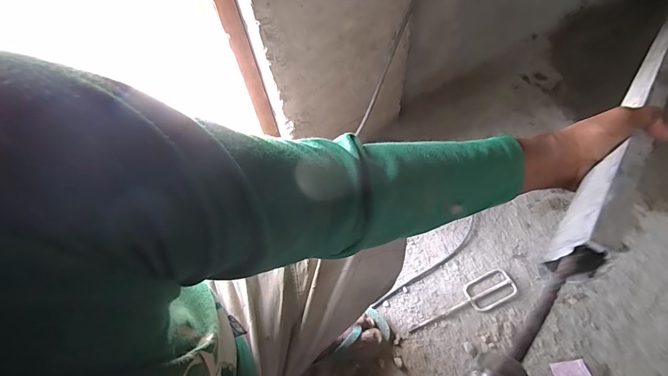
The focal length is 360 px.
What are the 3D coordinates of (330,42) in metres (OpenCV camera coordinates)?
(-0.006, -0.235, 0.579)

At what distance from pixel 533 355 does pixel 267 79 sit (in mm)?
717

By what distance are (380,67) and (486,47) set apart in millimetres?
482

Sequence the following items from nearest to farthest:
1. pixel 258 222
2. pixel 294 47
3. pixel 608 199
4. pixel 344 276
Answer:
pixel 258 222
pixel 608 199
pixel 344 276
pixel 294 47

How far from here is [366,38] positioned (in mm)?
648

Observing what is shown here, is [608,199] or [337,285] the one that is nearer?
[608,199]

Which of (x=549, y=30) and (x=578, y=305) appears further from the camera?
(x=549, y=30)

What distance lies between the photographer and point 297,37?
0.552 metres

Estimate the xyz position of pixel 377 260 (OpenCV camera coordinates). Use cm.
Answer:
(5.1, 8.4, 41.0)

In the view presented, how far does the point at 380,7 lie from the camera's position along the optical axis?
0.603 m

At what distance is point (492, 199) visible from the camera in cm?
36.2

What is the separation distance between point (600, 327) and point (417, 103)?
658 mm

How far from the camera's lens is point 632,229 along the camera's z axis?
784mm

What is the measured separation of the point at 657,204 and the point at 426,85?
59.9 centimetres

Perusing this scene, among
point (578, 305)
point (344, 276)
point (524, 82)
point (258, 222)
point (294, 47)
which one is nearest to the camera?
point (258, 222)

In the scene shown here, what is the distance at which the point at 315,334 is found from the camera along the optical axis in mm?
425

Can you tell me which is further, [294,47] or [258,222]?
[294,47]

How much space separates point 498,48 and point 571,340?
78.5 cm

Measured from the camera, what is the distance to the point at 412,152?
332 mm

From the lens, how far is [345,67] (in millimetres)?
659

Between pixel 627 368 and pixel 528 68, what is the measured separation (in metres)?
0.792

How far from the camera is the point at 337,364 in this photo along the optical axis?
0.718 metres

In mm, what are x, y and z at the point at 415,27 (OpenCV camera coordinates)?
(176, -346, 770)
